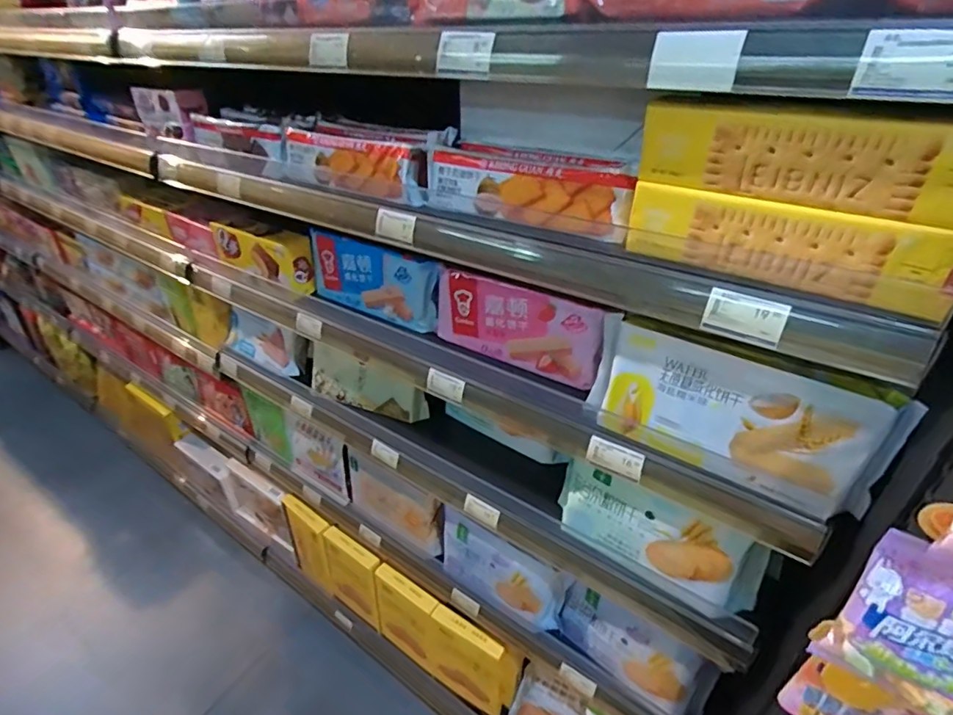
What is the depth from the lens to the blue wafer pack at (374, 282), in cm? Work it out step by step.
Opposite edges: (314, 265), (436, 300)
Actual size across the view: about 21.7 cm
Apparent size = sqrt((436 - 314)^2 + (300 - 265)^2) = 127 px
Focal length: about 510 px
Depth = focal length * actual size / apparent size = 510 * 21.7 / 127 = 87.1 cm
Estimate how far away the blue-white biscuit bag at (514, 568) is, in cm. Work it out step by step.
Opposite edges: (443, 537), (561, 609)
Actual size across the view: about 26.1 cm
Apparent size = sqrt((561 - 443)^2 + (609 - 537)^2) = 138 px
Depth = focal length * actual size / apparent size = 510 * 26.1 / 138 = 96.5 cm
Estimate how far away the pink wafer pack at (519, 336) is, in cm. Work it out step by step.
Opposite edges: (437, 306), (601, 353)
Actual size across the view: about 24.8 cm
Apparent size = sqrt((601 - 437)^2 + (353 - 306)^2) = 171 px
Depth = focal length * actual size / apparent size = 510 * 24.8 / 171 = 74.0 cm
